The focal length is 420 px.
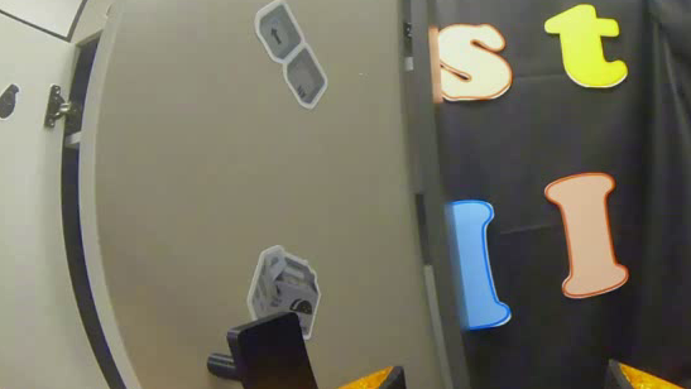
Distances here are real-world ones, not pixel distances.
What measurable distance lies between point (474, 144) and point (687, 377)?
2.766 feet

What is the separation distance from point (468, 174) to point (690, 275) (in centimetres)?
60.2

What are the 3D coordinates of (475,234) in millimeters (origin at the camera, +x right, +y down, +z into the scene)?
(230, 81, 685)

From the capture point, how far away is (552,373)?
0.71 m

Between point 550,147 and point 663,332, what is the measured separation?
589mm

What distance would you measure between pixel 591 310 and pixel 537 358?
17.4cm

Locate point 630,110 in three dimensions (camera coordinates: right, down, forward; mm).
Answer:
(662, -243, 762)

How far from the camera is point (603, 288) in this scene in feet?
2.37

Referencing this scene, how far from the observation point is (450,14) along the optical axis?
862mm

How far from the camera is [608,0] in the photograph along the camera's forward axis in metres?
0.81

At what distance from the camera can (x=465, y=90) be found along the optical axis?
0.82 m

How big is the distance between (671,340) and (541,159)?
0.60 metres

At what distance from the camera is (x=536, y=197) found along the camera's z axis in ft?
2.51

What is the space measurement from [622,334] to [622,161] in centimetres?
47.4

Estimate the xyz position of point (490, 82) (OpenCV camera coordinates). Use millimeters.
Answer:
(307, -286, 818)

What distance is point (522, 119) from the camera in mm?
796

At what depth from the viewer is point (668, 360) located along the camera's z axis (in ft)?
2.13

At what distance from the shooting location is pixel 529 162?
2.551 ft
